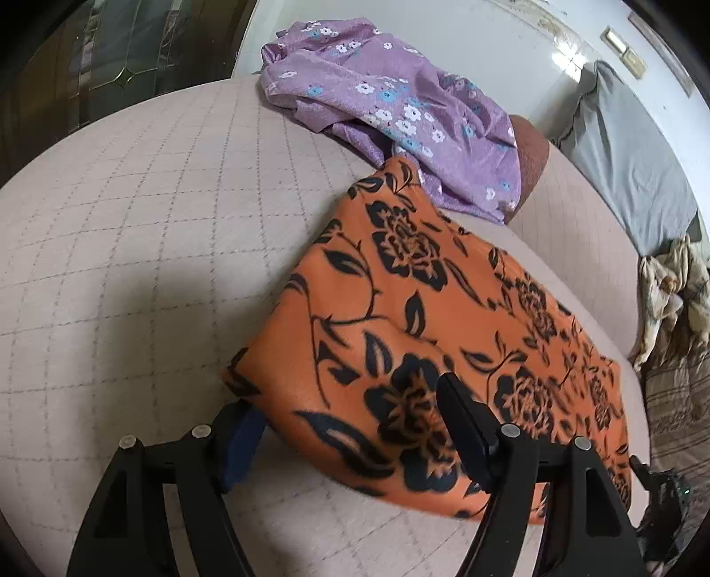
pale beige quilted cushion pixel ... [132, 213]
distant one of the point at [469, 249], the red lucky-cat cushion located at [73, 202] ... No red lucky-cat cushion visible.
